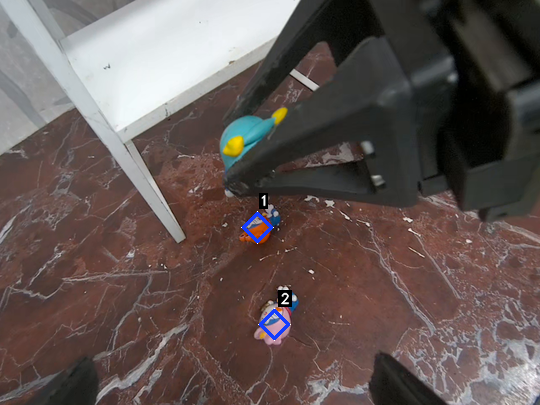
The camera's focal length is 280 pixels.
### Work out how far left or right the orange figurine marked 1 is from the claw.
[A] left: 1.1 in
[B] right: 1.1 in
[B]

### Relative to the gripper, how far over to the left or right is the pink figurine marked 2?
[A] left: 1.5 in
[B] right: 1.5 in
[B]

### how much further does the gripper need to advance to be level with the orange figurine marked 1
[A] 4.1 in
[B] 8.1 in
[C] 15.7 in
[B]

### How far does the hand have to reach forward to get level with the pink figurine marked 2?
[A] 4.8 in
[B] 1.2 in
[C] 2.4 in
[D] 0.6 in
[A]

